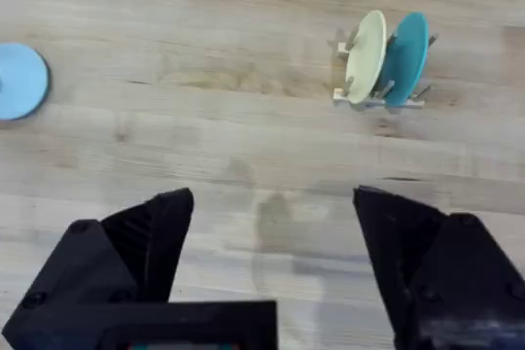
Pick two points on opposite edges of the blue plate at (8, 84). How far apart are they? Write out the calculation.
True size ≈ 11.5 cm
Edge pixels: (8, 43), (8, 119)
Size in the image = 119 − 43 = 76 px
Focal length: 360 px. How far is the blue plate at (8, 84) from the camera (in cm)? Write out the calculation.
Distance = focal length × true size / size in the image = 360 × 11.5 / 76 = 54.5 cm
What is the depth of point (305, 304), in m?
0.488
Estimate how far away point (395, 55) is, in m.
0.473
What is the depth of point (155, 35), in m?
0.527
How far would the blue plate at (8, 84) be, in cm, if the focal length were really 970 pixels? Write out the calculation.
Distance = focal length × true size / size in the image = 970 × 11.5 / 76 = 146.8 cm
